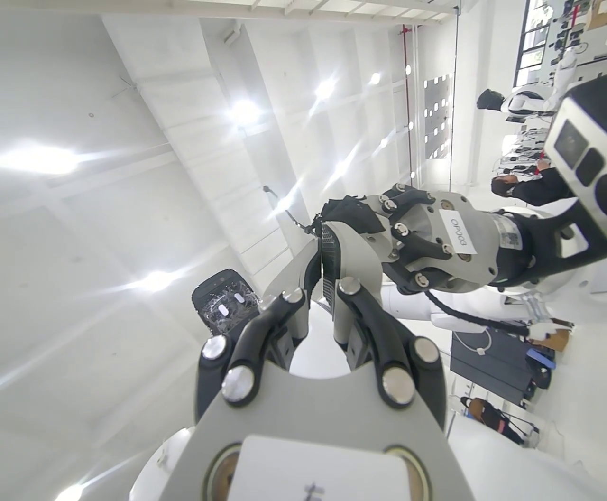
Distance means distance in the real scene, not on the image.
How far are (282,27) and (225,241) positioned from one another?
16.739 ft

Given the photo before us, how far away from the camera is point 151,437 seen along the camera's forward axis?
4100 millimetres

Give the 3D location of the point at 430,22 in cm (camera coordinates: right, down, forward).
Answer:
(321.6, -624.2, 623.7)

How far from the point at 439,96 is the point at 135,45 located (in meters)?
7.56

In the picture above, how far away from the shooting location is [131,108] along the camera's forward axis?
402.2cm

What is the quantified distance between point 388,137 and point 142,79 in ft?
20.59

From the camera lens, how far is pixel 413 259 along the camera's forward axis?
13.2 cm

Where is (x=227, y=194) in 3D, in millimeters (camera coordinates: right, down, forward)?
(-2308, -982, 5178)

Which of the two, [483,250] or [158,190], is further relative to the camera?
[158,190]

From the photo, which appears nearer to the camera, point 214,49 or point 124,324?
point 124,324

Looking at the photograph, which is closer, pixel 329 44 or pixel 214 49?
pixel 214 49

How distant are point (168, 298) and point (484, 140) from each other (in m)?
8.90

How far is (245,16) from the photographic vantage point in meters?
4.05

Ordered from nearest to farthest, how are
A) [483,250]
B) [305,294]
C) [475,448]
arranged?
[305,294], [483,250], [475,448]

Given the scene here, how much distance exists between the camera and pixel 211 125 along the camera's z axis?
4669 millimetres

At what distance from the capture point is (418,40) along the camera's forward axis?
6.50 m

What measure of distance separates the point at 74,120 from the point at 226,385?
5912 mm

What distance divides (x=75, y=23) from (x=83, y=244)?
3.72m

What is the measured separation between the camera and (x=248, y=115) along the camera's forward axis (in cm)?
501.5

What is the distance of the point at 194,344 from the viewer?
463.1 centimetres

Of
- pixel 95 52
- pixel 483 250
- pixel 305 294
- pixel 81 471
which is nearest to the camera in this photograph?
pixel 305 294

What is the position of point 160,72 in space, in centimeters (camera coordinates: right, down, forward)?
(-293.1, -293.2, 384.5)

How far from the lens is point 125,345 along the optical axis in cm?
387.7
